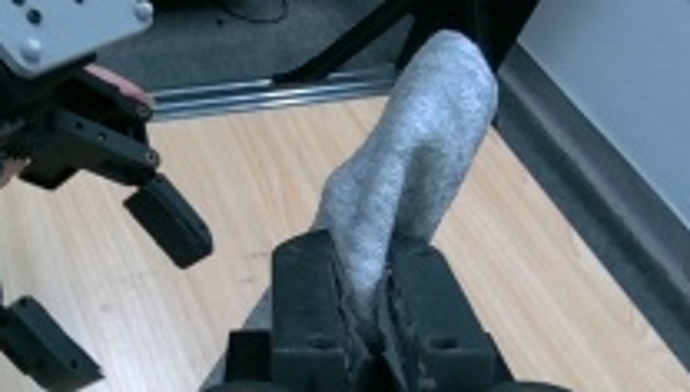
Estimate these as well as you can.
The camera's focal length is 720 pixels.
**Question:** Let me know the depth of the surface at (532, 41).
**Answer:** around 1.84 meters

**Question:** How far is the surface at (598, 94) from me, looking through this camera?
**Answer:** around 1.71 meters

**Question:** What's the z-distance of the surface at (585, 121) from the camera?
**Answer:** around 1.74 meters

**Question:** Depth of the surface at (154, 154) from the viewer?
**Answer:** around 0.30 meters

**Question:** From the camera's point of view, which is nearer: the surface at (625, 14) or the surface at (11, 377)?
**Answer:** the surface at (11, 377)

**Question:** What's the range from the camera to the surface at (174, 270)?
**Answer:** around 0.49 meters

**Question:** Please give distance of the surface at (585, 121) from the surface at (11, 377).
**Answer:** around 1.56 meters

